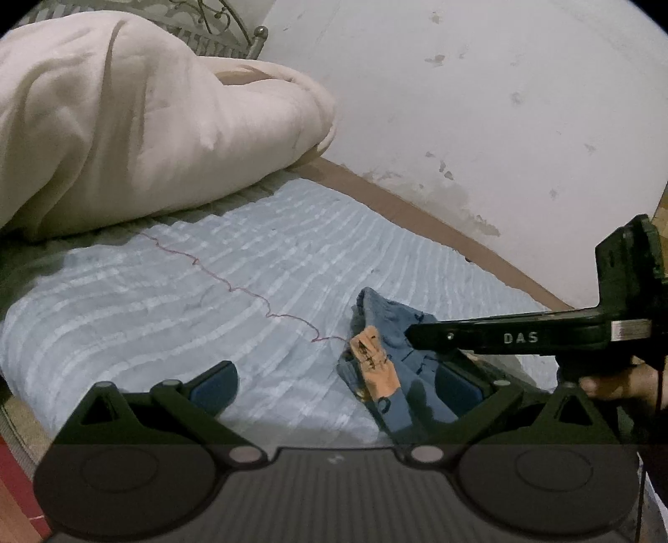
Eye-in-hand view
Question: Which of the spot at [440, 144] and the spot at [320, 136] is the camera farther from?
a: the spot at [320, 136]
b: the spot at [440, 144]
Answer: b

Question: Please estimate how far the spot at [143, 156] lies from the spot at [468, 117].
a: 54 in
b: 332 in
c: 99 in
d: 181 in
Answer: a

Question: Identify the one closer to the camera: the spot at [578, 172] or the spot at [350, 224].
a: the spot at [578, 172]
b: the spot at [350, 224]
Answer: b

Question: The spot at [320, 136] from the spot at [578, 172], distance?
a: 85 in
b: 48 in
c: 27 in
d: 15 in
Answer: b

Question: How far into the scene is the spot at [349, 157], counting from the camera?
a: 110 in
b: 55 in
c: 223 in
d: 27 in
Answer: b

